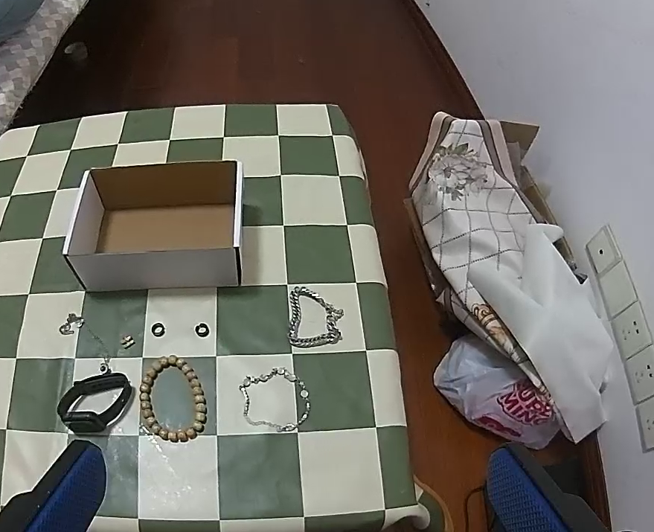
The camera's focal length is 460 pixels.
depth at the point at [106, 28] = 161.8 centimeters
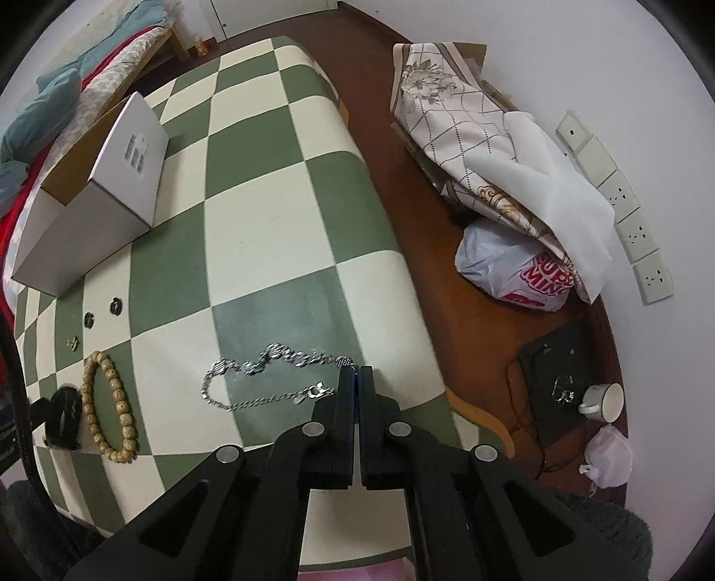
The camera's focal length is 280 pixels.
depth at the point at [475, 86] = 48.6 centimeters
